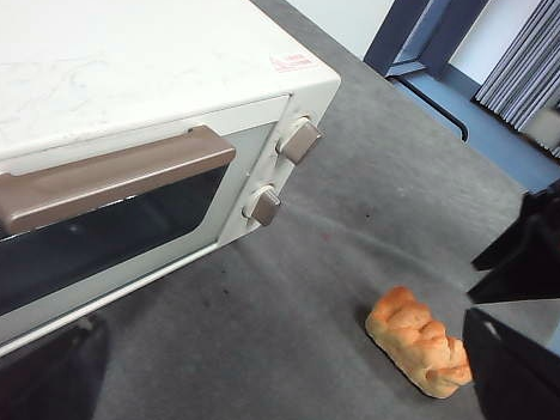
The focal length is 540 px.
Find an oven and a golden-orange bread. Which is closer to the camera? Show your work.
Oven: at (75, 65), depth ≈ 28.1 cm
Golden-orange bread: at (420, 341), depth ≈ 47.5 cm
Comparison: 28.1 < 47.5
Closer: oven
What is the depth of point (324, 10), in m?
1.34
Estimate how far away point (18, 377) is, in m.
0.09
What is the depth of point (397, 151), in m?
0.81
